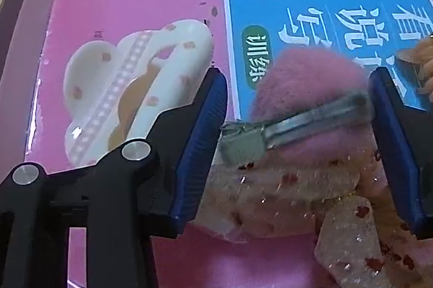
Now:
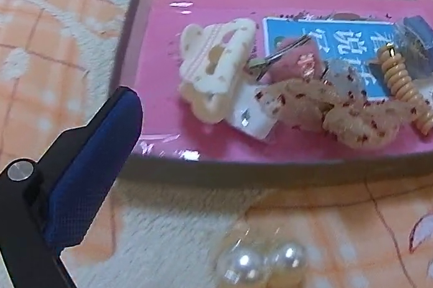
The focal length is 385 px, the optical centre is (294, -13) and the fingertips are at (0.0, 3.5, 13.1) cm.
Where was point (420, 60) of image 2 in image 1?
out of view
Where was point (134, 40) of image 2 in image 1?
[17, 52]
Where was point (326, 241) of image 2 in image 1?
out of view
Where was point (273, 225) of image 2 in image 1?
out of view
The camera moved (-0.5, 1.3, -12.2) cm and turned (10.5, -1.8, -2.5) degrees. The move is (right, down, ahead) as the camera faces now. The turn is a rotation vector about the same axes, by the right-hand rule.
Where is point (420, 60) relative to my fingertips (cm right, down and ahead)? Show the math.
In image 1: out of view, so can't triangulate
Estimated depth: about 27.8 cm
Right of the camera: about 9.6 cm
Down from the camera: about 5.6 cm
From the fingertips = (right, down, depth) - fingertips = (9.6, 5.6, 27.8) - (0.0, 3.5, 13.1) = (9.6, 2.1, 14.7) cm
Between the fingers? no
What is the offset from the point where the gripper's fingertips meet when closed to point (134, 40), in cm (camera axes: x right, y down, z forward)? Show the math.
In image 1: (17, 52)
Lens distortion: too large to triangulate
Estimated depth: about 24.8 cm
Right of the camera: about -11.1 cm
Down from the camera: about 3.7 cm
From the fingertips = (right, down, depth) - fingertips = (-11.1, 3.7, 24.8) - (0.0, 3.5, 13.1) = (-11.1, 0.2, 11.7) cm
Between the fingers? no
